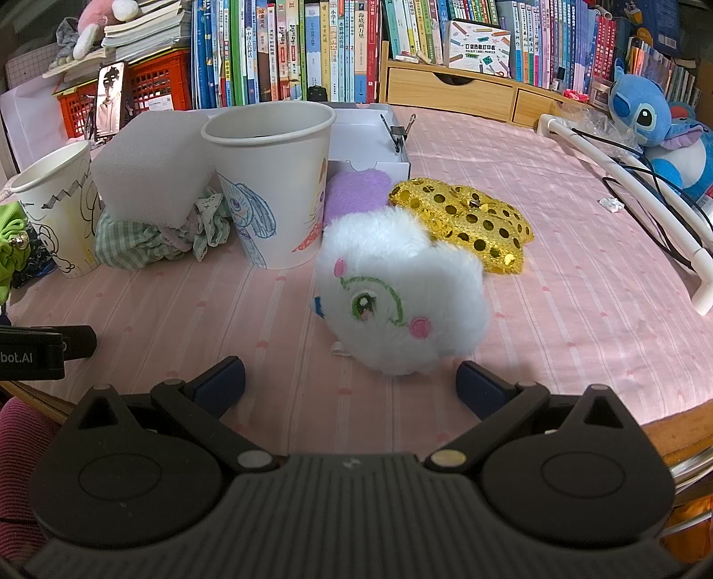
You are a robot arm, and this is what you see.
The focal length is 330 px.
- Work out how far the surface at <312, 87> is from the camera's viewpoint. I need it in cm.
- I'd estimate 54.9 cm.
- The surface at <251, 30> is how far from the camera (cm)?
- 45.4 cm.
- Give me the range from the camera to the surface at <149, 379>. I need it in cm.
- Roughly 13.8 cm from the viewpoint.
